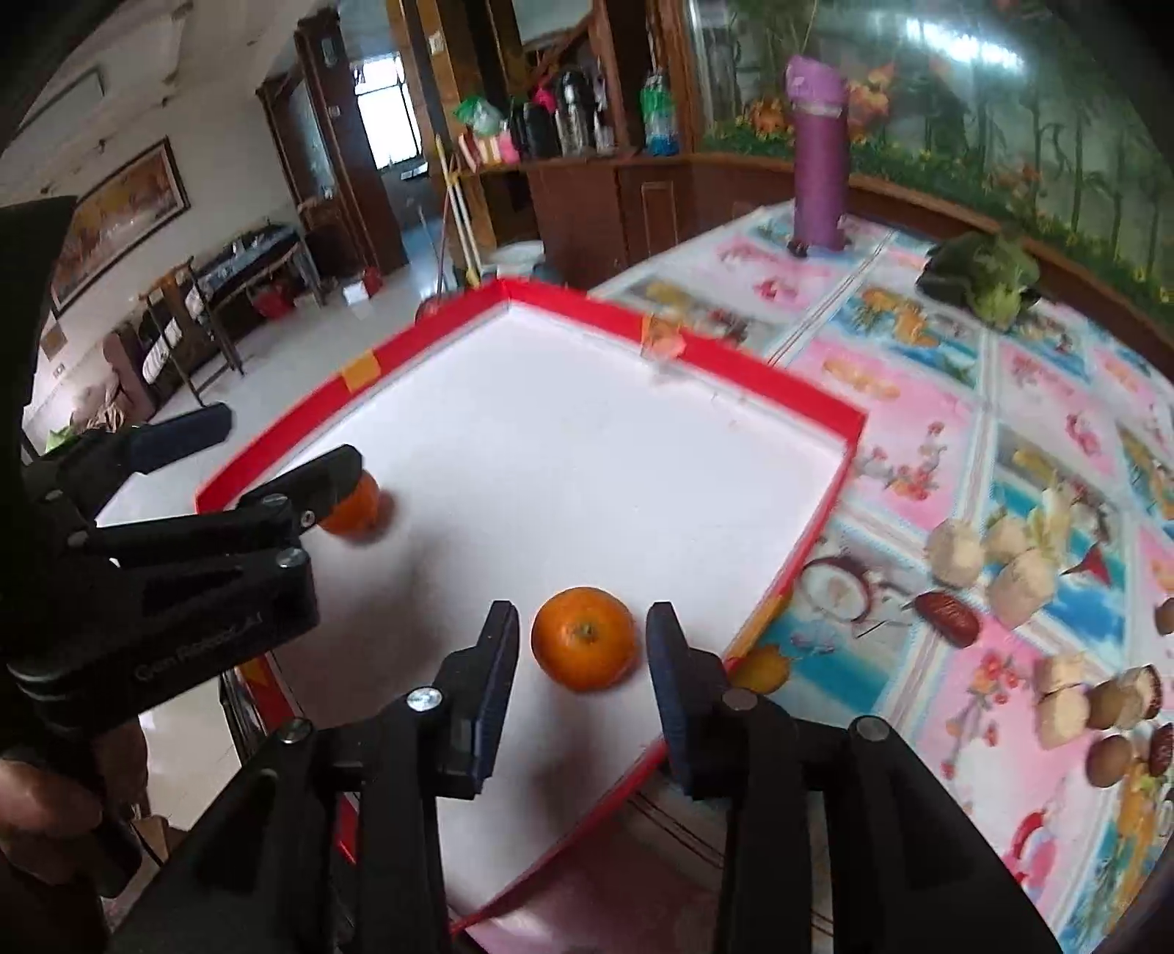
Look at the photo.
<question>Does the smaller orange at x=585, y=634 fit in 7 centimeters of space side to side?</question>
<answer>yes</answer>
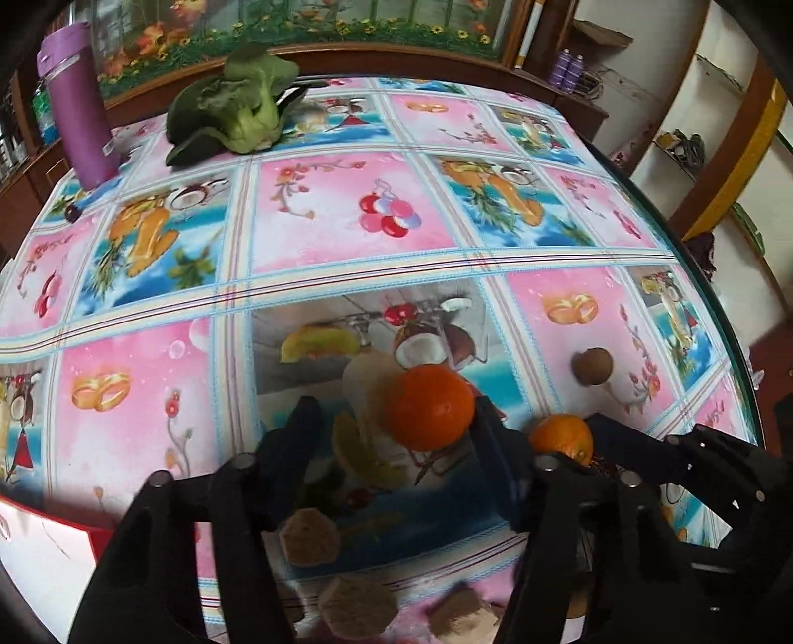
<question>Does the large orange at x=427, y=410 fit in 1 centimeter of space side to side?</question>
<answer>no</answer>
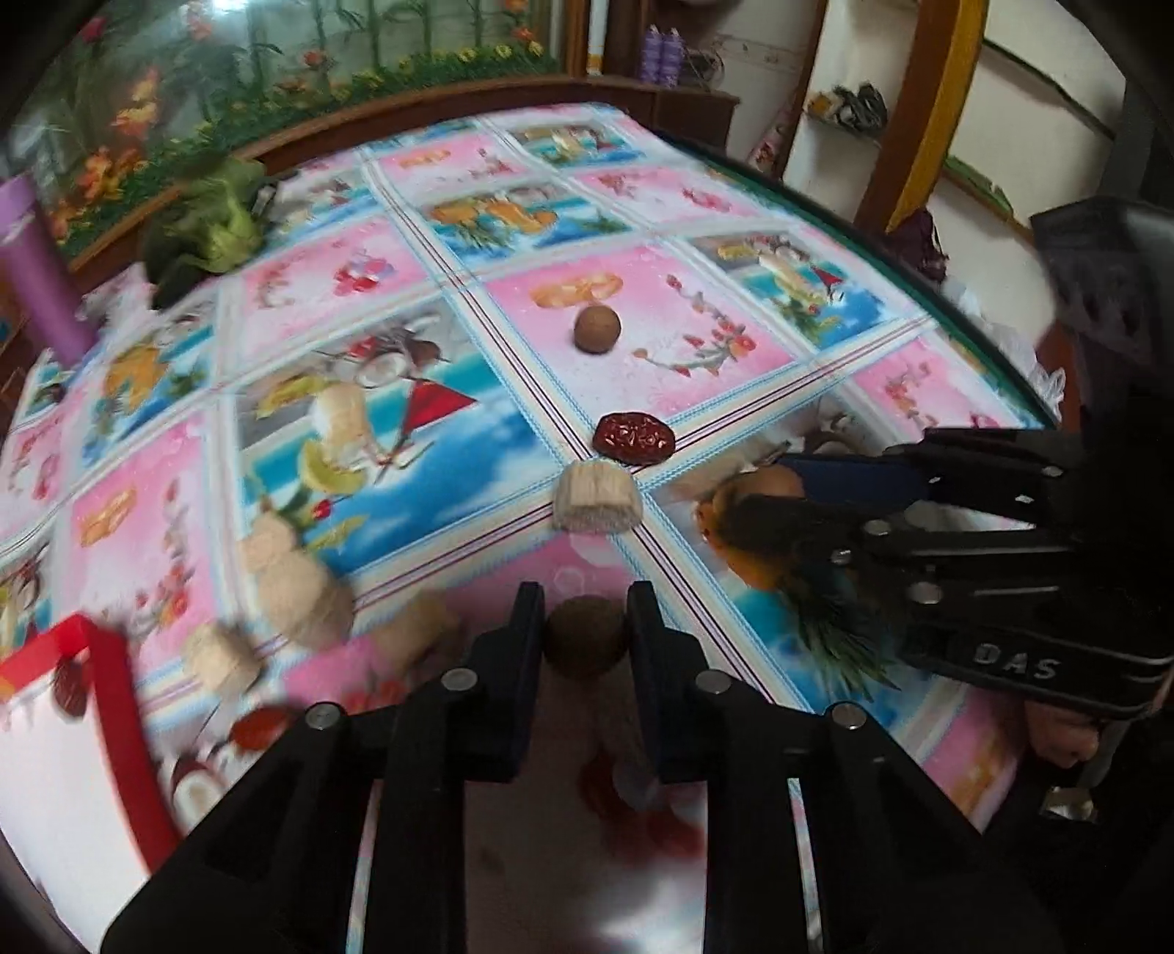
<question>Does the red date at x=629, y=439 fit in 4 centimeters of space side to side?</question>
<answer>yes</answer>
